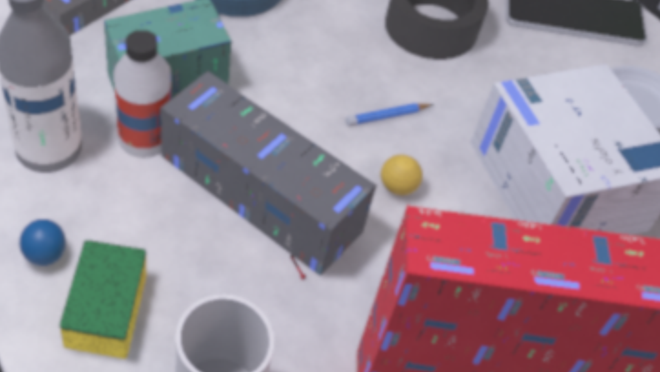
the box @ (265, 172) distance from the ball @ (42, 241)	21 centimetres
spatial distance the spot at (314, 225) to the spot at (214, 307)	13 centimetres
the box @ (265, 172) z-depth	81 centimetres
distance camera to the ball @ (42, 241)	77 centimetres
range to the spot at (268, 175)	80 centimetres
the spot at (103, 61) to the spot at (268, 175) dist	28 centimetres
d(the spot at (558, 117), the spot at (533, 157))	5 centimetres
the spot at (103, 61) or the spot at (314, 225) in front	the spot at (314, 225)
